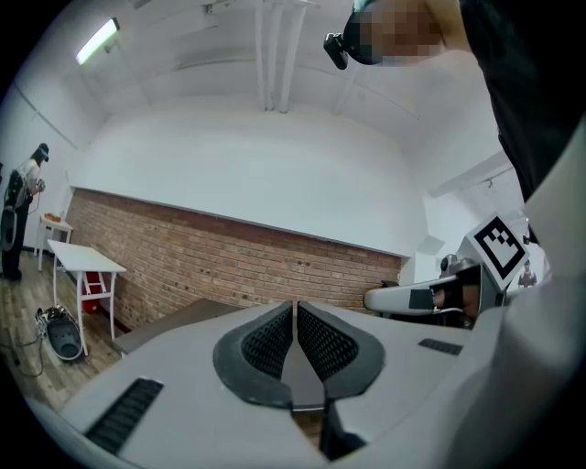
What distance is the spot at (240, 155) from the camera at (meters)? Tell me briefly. About 1.1 m from the camera.
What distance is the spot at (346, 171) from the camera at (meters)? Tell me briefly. About 1.2 m from the camera.
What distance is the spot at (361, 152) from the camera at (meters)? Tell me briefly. About 1.3 m from the camera.
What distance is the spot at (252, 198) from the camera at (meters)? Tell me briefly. About 1.0 m from the camera.
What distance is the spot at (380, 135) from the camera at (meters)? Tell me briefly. About 1.5 m from the camera.
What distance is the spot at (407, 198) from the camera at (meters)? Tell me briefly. About 1.3 m from the camera.
